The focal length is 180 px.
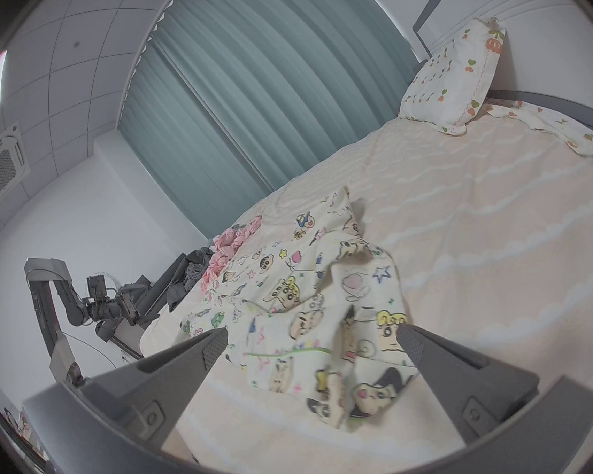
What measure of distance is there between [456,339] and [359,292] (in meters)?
0.112

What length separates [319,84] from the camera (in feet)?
3.633

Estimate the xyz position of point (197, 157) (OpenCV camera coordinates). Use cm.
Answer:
(-111.7, -89.2, 179.8)

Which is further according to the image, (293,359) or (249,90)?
(249,90)

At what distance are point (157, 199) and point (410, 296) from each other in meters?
3.099

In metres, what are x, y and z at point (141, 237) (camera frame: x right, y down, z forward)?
(-2.177, 0.001, 2.092)

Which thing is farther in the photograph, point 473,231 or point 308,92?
point 308,92

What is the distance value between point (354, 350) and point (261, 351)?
113mm

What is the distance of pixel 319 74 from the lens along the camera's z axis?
41.68 inches

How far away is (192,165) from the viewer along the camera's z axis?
1.889 metres

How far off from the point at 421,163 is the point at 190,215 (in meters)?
2.852

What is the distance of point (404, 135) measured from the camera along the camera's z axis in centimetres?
53.0

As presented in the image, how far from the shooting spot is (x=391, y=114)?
1131 millimetres

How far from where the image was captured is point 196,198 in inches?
87.19

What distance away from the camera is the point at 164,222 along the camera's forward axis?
2317mm

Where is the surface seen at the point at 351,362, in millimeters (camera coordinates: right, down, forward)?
(46, 109, 132)

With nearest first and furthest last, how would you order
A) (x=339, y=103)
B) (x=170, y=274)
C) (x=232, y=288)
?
(x=232, y=288)
(x=339, y=103)
(x=170, y=274)

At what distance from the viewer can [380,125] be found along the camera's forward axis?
1.185 metres

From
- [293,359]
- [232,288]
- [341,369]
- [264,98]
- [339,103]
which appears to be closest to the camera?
[341,369]

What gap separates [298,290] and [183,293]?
81.7 cm

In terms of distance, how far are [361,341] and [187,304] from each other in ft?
2.519

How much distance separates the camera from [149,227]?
2168 mm

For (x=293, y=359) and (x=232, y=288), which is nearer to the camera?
(x=293, y=359)
